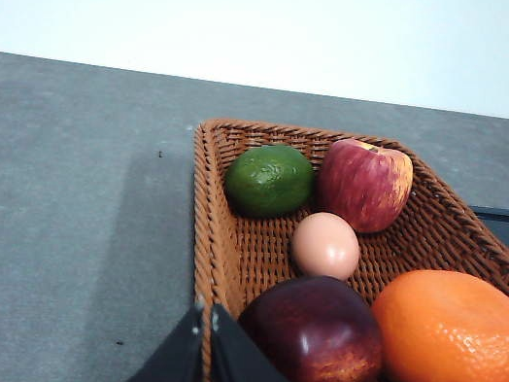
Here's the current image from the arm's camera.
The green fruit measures 0.072m across.
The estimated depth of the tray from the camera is 0.328m.
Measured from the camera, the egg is 0.288m away.
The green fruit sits 0.335m from the camera.
